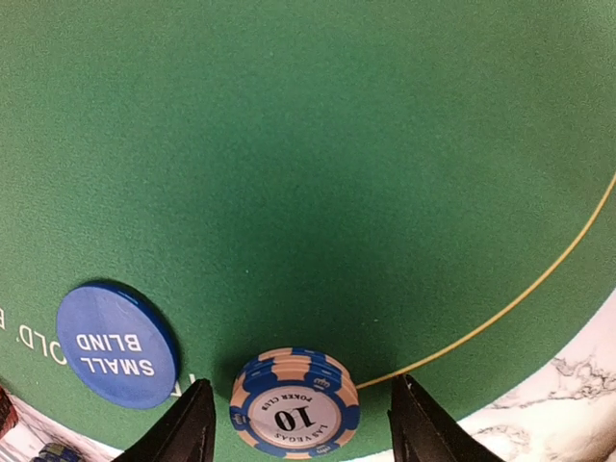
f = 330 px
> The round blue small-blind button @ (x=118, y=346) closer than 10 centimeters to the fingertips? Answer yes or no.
Yes
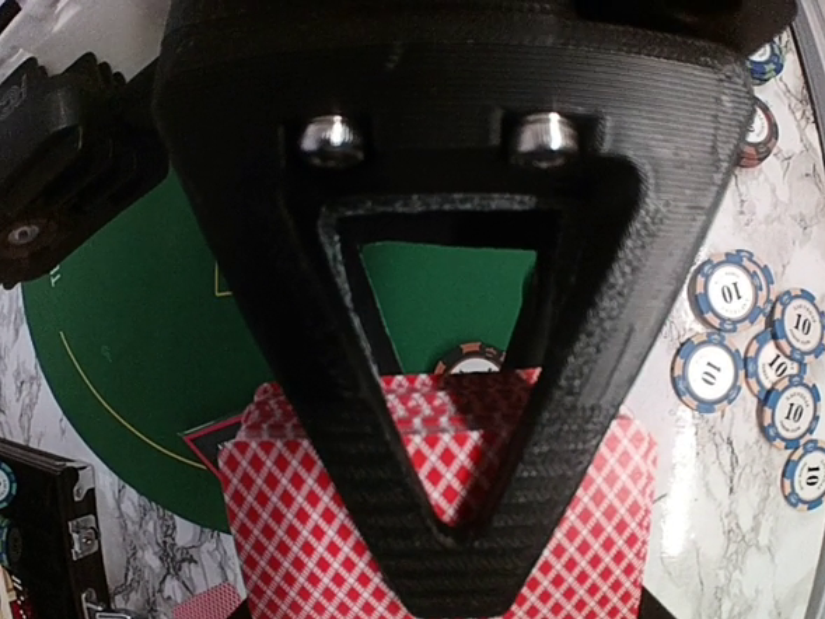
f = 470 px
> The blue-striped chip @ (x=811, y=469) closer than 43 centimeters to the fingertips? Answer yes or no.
Yes
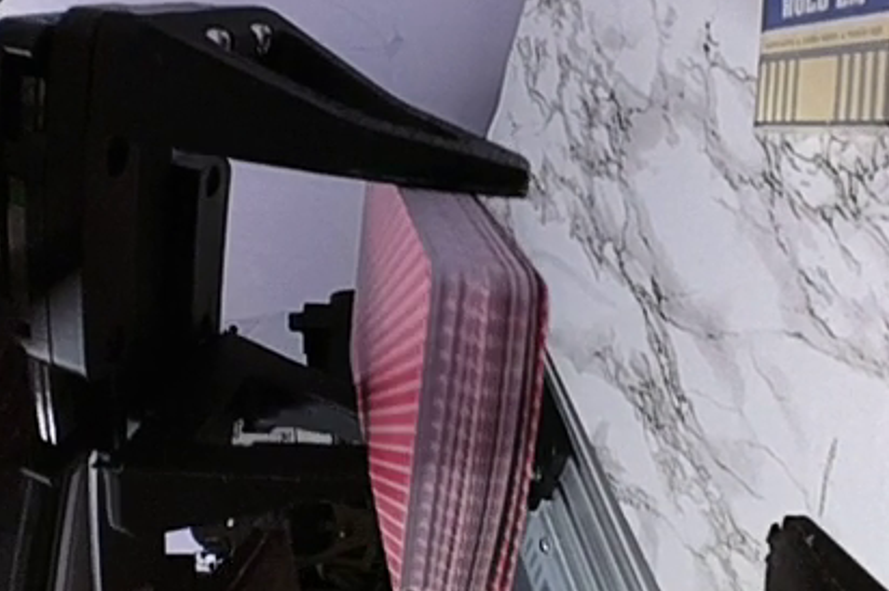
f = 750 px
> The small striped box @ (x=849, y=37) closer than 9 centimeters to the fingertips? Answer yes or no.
No
